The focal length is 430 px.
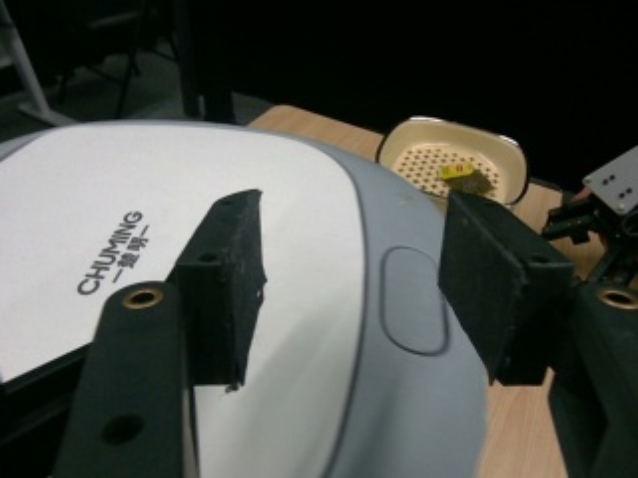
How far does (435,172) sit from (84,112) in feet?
6.649

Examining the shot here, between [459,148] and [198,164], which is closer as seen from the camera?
[198,164]

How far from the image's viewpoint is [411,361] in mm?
122

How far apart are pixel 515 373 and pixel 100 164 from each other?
0.165 meters

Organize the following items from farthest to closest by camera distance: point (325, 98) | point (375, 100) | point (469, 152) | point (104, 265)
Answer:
point (325, 98)
point (375, 100)
point (469, 152)
point (104, 265)

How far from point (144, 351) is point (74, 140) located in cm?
15.6

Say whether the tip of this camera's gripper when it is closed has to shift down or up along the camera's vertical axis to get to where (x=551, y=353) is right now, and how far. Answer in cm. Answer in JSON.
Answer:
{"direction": "down", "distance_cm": 2.5}

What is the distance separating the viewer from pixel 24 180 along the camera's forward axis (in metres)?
0.162

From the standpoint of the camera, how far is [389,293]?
138 millimetres

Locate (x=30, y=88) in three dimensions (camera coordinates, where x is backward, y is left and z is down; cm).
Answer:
(-184.0, 122.6, -64.1)

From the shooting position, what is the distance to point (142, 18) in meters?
1.748

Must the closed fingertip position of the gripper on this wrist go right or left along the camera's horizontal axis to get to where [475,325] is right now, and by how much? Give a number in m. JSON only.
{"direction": "right", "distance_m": 0.028}

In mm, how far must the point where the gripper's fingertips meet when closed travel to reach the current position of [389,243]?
51

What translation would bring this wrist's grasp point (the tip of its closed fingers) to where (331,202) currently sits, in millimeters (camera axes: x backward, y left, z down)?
(-60, 1, -10)

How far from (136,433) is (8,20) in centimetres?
220.5

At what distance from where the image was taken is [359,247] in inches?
5.93

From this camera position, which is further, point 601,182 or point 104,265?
point 601,182

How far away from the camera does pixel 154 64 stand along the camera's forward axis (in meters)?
2.368

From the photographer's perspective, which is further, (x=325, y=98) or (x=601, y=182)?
(x=325, y=98)

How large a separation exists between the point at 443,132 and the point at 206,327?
17.66 inches

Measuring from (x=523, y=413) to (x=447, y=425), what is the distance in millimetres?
315

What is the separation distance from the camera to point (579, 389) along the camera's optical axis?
72 millimetres

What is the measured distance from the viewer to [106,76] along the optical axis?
2.204 m

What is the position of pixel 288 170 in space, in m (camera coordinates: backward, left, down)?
(-0.181, 0.013, -0.029)

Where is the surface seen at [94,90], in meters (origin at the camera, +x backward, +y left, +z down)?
(-2.147, 1.113, -0.738)

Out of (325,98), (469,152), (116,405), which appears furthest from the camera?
(325,98)

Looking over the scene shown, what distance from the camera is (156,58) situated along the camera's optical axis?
2.422 meters
